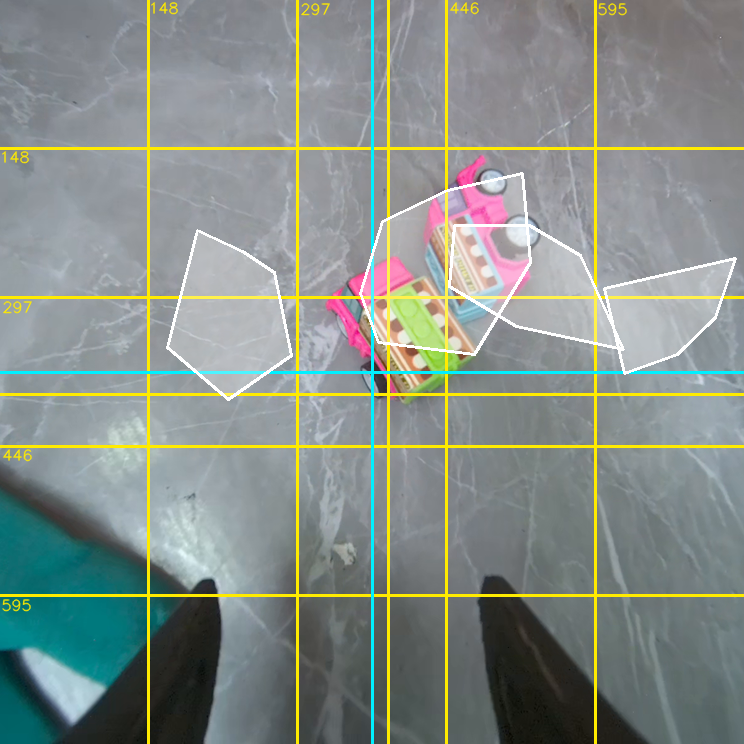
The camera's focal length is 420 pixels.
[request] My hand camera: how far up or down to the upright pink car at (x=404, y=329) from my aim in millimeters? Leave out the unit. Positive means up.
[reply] 38
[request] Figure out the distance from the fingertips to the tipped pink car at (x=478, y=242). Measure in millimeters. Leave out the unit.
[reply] 113
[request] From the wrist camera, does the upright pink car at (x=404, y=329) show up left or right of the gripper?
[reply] right
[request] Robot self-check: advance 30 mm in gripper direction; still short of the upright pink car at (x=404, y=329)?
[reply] Yes.
